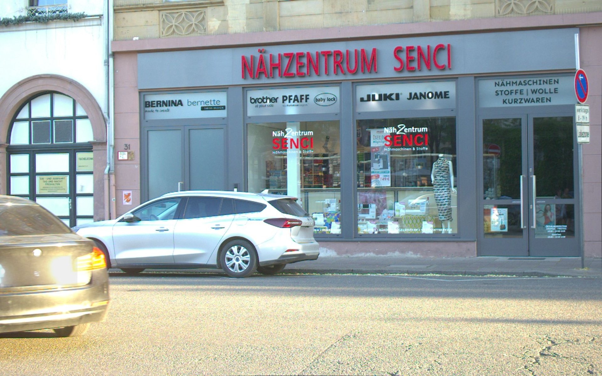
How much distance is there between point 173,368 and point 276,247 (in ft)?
29.7

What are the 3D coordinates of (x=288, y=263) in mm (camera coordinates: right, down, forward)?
(-165, 1308, 17810)

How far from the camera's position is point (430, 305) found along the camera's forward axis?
12624 millimetres

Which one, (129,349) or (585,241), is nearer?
(129,349)

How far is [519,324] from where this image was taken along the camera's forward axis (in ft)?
35.1

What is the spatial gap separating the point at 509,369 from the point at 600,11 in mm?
13551

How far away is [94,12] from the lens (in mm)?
23743

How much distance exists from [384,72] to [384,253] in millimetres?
3617

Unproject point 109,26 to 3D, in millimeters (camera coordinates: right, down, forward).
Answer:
(-4176, -3455, 23661)

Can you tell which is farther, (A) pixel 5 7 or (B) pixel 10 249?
(A) pixel 5 7

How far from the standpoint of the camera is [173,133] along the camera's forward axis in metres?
23.2

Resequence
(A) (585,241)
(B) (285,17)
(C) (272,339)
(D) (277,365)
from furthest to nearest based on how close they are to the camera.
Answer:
(B) (285,17)
(A) (585,241)
(C) (272,339)
(D) (277,365)

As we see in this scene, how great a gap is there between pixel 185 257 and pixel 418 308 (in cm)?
662

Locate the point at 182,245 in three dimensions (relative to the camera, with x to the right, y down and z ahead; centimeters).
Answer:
(-197, 103, 1815)

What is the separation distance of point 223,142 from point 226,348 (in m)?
13.5

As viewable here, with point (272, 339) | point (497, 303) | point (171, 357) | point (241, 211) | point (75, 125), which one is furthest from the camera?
point (75, 125)

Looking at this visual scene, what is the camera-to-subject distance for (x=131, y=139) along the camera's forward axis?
2343 cm

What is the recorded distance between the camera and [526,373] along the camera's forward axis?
26.2ft

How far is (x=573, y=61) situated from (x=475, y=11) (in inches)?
85.2

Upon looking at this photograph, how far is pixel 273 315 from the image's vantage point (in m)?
11.8

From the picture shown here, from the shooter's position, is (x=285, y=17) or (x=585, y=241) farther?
(x=285, y=17)

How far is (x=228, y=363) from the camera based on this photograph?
8785mm

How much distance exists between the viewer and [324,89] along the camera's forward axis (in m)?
22.1
